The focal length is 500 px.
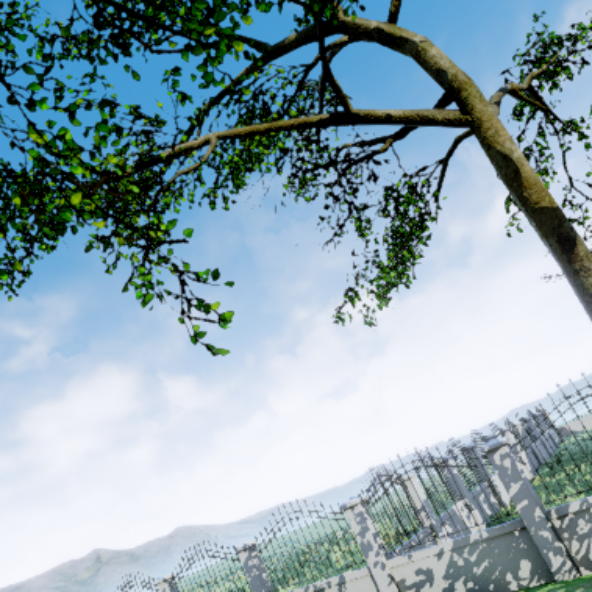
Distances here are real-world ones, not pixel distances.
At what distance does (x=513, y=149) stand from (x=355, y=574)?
13732 millimetres

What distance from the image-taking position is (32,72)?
8858 millimetres

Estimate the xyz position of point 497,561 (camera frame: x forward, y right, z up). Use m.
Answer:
(8.65, 3.53, -4.75)

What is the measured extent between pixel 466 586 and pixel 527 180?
12.5 meters

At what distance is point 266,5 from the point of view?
33.8ft

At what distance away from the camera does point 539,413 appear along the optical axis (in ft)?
105

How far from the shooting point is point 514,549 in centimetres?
855

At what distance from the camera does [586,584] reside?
7.27m

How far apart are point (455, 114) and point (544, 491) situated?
13.1 meters

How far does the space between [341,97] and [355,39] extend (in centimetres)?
545

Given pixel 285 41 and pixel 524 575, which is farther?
pixel 285 41

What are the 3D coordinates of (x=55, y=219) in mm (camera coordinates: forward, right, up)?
(8858, -4360, 1317)

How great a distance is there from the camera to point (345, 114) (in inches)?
756

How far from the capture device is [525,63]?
95.5 feet

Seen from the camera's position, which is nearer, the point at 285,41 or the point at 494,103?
the point at 494,103

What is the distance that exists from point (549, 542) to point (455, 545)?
5.13 ft

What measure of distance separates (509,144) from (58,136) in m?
14.0

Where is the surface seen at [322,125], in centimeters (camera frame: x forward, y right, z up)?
(1939, 79, 593)

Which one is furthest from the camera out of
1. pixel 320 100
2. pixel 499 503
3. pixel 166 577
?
pixel 320 100

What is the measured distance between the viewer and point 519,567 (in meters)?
8.47

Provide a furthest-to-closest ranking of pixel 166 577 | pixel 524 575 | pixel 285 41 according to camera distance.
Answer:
pixel 285 41 → pixel 166 577 → pixel 524 575

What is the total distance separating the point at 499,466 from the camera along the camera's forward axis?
28.8 ft
